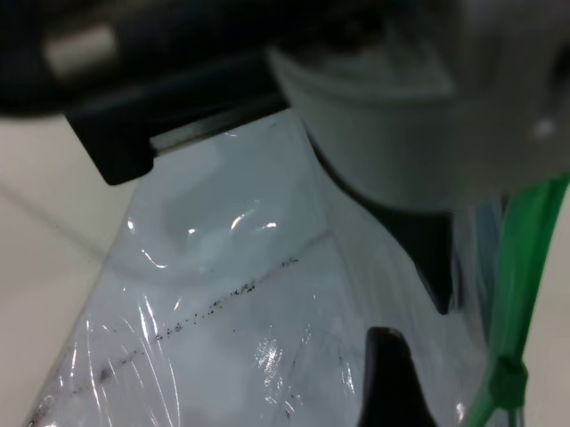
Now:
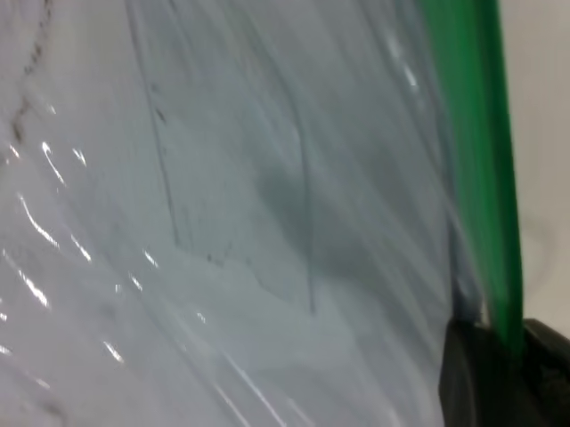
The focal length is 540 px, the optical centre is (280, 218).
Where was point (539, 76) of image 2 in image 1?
out of view
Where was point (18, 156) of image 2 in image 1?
[150, 310]
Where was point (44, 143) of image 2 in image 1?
[174, 303]
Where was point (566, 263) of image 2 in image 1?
out of view
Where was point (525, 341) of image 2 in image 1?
on the gripper
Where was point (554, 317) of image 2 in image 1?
out of view
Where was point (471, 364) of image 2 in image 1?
on the gripper
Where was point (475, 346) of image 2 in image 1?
on the gripper
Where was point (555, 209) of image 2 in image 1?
out of view
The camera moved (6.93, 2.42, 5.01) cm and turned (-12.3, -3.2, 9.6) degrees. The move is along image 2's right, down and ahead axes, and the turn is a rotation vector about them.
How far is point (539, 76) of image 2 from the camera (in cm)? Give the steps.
In image 1: out of view, so can't triangulate
Depth ≈ 25.0 cm
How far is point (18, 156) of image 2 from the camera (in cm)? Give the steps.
In image 1: (150, 310)
Lens distortion: small
Without the rotation = (150, 310) rotated by (12.3, 3.2, -9.6) degrees = (190, 211)
Shift in x = 190 - 18 = 172 px
Pixels from centre = 190 - 280 = -90 px
Depth = (focal length * move right - pixels from centre * move ahead) / shift = (540 * 6.93 - (-90) * 5.01) / 172 = (3742.2 - (-450.9)) / 172 = 4193.1 / 172 = 24.4 cm
